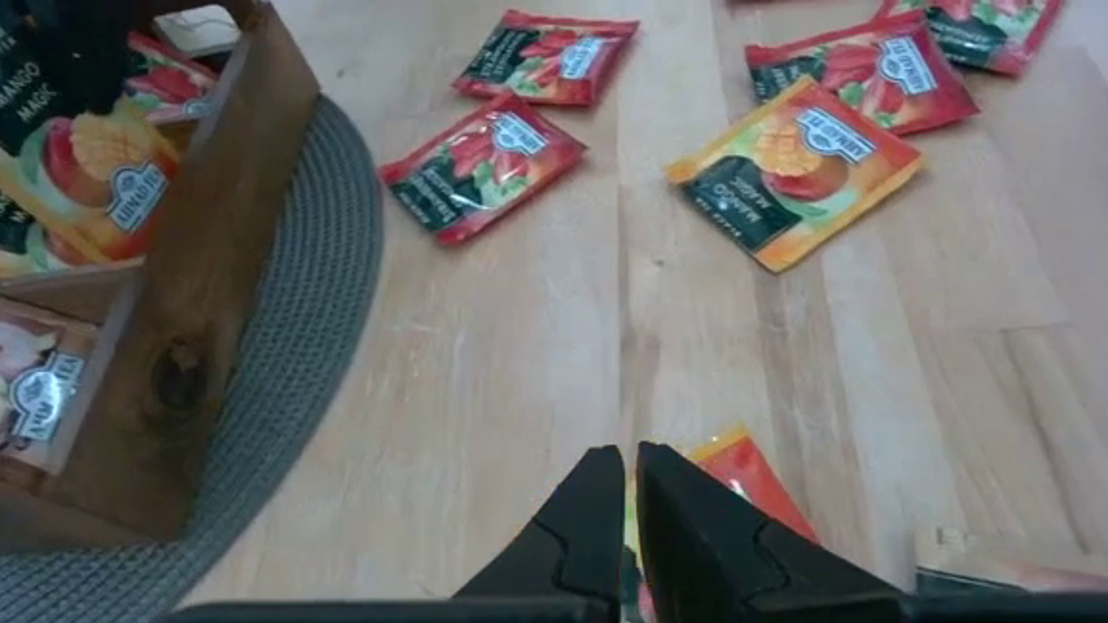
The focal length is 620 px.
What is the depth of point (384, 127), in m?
0.304
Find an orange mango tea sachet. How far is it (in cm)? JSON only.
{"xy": [804, 163], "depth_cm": 23.2}
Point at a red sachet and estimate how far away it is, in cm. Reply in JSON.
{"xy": [503, 154], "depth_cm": 27.0}
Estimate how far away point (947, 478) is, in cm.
17.1
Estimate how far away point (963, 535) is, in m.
0.162
